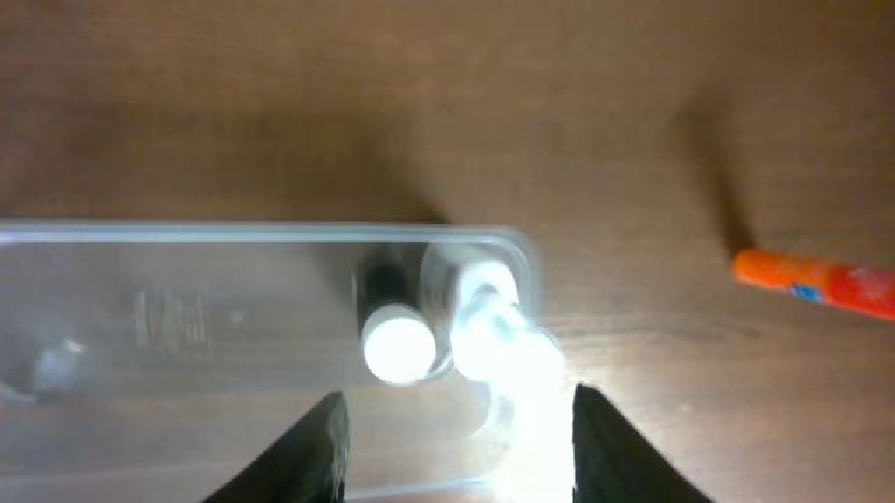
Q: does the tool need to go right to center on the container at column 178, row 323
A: No
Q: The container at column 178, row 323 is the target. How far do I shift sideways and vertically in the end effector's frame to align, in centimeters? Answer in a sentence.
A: Shift 17.2 cm left and 9.2 cm down.
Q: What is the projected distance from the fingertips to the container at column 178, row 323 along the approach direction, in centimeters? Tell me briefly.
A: The container at column 178, row 323: 17.1 cm.
